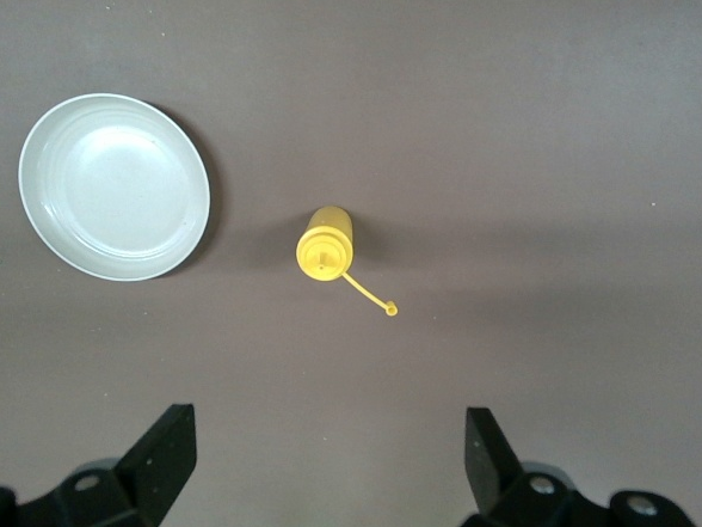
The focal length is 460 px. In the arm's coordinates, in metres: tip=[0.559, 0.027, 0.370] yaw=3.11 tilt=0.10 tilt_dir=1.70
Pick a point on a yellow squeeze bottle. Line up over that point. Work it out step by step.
Yellow squeeze bottle: at (326, 244)
Going straight down, the gripper lands at: (344, 264)
Error right in the image ≈ -0.015 m
Error up in the image ≈ 0.018 m
Image right, in the arm's axes = (cos(yaw), sin(yaw)) = (cos(3.11), sin(3.11)) = (-1.000, 0.032)
Image up, in the arm's axes = (-sin(yaw), cos(yaw)) = (-0.032, -1.000)
Move = error right · image right + error up · image up = -0.015 · (-1.000, 0.032) + 0.018 · (-0.032, -1.000) = (0.014, -0.018) m
Goal = tip + move = (0.559, 0.027) + (0.014, -0.018) = (0.573, 0.009) m
Distance to move = √(0.014² + (-0.018)²) = 0.023 m
Lined up to begin with (within 0.02 m)? 0.023 ≥ 0.02, so no
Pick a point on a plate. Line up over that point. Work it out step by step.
Plate: at (116, 192)
Going straight down, the gripper lands at: (344, 264)
Error right in the image ≈ -0.252 m
Error up in the image ≈ 0.051 m
Image right, in the arm's axes = (cos(yaw), sin(yaw)) = (cos(3.11), sin(3.11)) = (-1.000, 0.032)
Image up, in the arm's axes = (-sin(yaw), cos(yaw)) = (-0.032, -1.000)
Move = error right · image right + error up · image up = -0.252 · (-1.000, 0.032) + 0.051 · (-0.032, -1.000) = (0.250, -0.059) m
Goal = tip + move = (0.559, 0.027) + (0.250, -0.059) = (0.809, -0.032) m
Distance to move = √(0.250² + (-0.059)²) = 0.257 m
Lined up to begin with (within 0.02 m)? 0.257 ≥ 0.02, so no
